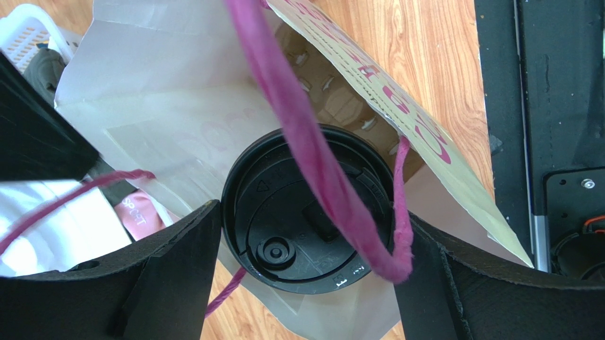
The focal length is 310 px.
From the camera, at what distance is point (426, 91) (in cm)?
35.0

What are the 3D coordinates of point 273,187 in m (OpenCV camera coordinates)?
(-0.014, 0.006, 0.130)

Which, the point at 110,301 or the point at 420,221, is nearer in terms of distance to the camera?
the point at 110,301

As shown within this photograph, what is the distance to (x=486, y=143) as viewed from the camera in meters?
0.348

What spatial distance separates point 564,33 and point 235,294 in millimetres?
582

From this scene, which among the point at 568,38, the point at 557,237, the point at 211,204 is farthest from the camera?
the point at 557,237

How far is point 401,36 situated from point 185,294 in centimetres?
33.8

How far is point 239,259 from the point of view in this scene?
0.459 feet

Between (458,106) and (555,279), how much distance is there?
32.0 centimetres

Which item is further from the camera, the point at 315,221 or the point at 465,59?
the point at 465,59

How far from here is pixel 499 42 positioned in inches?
12.42

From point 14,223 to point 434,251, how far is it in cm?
44.5

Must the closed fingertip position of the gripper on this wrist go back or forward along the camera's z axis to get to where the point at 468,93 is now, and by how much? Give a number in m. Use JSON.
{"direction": "forward", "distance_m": 0.188}

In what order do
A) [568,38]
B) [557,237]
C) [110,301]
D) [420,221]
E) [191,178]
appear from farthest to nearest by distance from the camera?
1. [557,237]
2. [568,38]
3. [191,178]
4. [420,221]
5. [110,301]

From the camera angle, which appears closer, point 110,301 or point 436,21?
point 110,301

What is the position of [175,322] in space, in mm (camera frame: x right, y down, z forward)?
(-41, 47, 96)

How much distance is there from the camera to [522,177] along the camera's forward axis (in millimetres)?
353

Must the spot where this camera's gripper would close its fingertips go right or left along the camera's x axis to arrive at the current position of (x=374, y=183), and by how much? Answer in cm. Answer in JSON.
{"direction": "right", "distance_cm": 2.9}

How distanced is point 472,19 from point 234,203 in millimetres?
320

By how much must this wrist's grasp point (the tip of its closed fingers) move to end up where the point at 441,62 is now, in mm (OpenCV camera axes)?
(149, -141, 187)

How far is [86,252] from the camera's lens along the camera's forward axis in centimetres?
39.0

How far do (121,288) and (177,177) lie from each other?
0.122 metres

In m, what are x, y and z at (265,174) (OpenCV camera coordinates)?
(-0.017, 0.000, 0.128)

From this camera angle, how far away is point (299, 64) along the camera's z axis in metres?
0.376

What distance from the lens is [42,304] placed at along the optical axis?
4.8 cm

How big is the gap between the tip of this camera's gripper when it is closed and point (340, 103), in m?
0.254

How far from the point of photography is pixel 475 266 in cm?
7.6
